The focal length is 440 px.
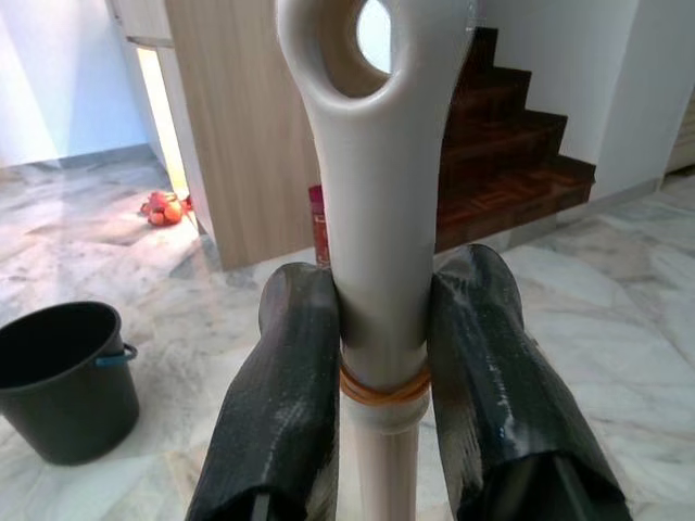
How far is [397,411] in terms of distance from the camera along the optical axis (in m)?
0.107

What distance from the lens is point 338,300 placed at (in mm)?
85

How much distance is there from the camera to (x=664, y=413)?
1019mm

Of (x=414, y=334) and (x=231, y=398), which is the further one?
(x=414, y=334)

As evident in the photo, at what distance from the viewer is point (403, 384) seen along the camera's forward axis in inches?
3.93

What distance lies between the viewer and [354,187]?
0.243 feet

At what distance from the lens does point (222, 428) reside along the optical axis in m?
0.068

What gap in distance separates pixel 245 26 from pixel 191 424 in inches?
44.43

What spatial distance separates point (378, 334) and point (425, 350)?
0.58 inches

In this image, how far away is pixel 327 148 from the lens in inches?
2.81

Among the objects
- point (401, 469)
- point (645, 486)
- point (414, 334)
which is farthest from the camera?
point (645, 486)

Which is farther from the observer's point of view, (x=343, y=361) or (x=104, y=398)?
(x=104, y=398)

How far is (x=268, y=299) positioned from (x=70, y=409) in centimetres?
102.2

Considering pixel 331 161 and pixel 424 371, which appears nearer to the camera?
pixel 331 161

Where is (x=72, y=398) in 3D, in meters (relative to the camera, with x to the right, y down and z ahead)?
(-0.559, 0.280, 0.887)

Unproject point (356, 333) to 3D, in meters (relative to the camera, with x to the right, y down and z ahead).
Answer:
(0.001, 0.015, 0.091)

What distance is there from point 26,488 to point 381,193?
1220 millimetres

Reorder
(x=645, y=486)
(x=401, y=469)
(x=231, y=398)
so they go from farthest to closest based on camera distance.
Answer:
(x=645, y=486), (x=401, y=469), (x=231, y=398)

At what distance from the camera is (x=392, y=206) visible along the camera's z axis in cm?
7.7

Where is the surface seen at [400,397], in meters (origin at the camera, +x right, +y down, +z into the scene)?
(0.011, 0.032, 0.103)

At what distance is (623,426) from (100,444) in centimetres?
117.7

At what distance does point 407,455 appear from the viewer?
129 mm

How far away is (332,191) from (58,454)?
1183 millimetres
